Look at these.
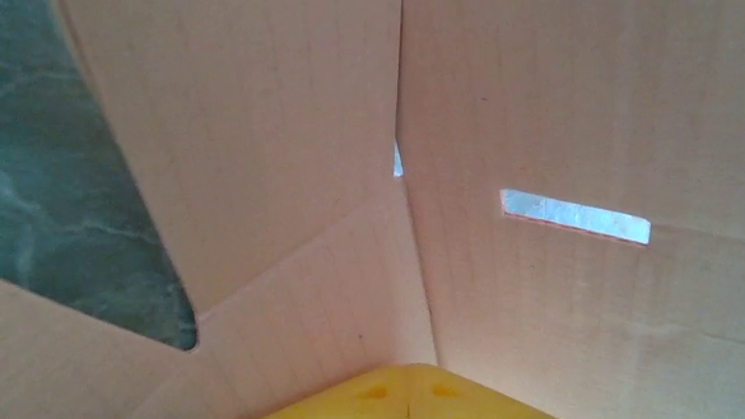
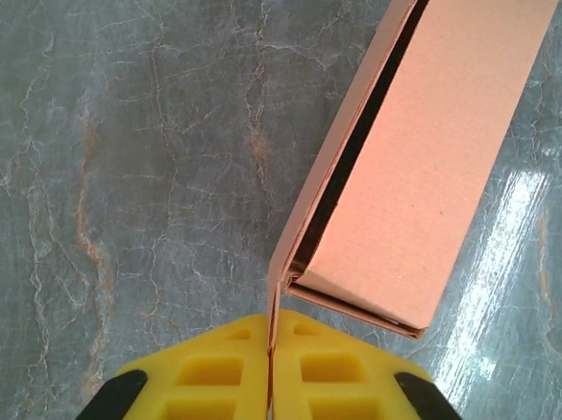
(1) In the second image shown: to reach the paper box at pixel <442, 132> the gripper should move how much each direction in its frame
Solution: Right by 5.0 cm, then up by 4.0 cm, then forward by 3.7 cm.
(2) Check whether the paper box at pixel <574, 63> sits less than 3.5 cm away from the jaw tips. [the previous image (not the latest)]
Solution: Nope.
